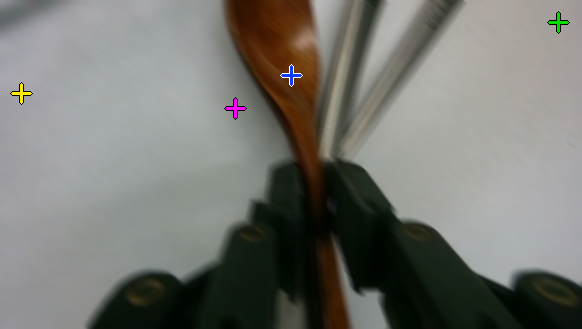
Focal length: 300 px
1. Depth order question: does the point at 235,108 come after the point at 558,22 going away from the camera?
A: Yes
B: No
B
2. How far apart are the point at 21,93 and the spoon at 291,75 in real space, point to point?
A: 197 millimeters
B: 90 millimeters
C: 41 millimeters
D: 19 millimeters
B
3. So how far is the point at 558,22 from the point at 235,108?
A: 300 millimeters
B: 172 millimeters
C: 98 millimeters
B
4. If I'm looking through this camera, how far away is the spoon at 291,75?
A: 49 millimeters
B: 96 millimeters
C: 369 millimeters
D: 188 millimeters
B
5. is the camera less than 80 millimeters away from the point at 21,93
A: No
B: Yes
A
